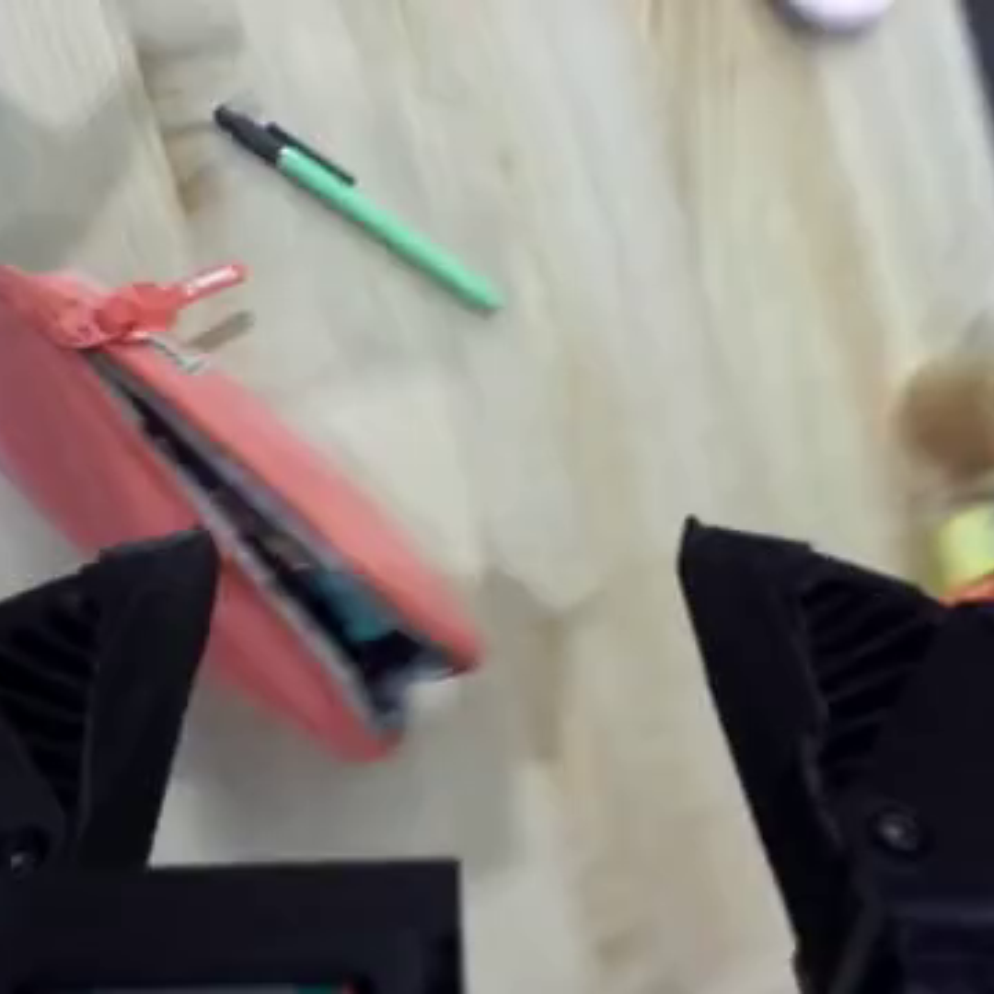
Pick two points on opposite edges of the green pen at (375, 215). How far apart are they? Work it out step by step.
Actual size ~ 14.6 cm
Edges: (221, 107), (501, 304)
Apparent size = sqrt((501 - 221)**2 + (304 - 107)**2) = 342 px
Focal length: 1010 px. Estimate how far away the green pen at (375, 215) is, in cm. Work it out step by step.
Depth = focal length * actual size / apparent size = 1010 * 14.6 / 342 = 43.1 cm
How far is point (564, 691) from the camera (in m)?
0.46
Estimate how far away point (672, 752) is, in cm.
47.1
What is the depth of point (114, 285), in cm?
42.1
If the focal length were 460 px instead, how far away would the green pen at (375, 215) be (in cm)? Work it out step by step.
Depth = focal length * actual size / apparent size = 460 * 14.6 / 342 = 19.6 cm
